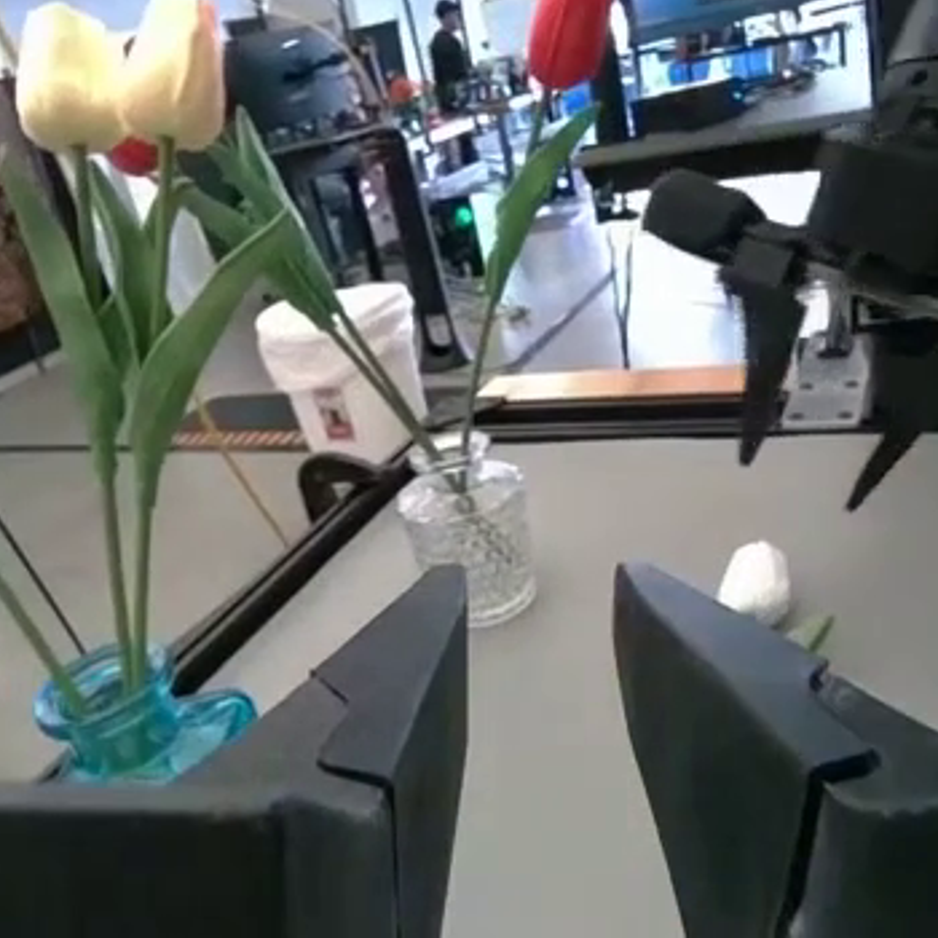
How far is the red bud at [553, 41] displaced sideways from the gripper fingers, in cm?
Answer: right 2.2 cm
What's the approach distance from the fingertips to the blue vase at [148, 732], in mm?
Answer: 142 mm
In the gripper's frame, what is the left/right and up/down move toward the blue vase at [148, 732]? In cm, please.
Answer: left 11.4 cm / down 12.6 cm
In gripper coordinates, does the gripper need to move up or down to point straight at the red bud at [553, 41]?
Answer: up
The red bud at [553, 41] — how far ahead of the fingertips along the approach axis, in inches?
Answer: 10.1 in
